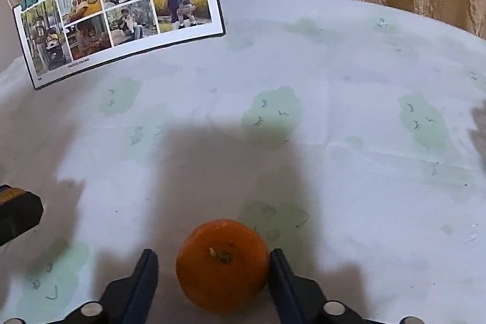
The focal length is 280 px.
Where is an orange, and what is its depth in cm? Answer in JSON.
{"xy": [223, 270], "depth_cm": 9.8}
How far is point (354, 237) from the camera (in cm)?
12.3
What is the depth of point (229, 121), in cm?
19.6
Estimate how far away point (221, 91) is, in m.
0.225
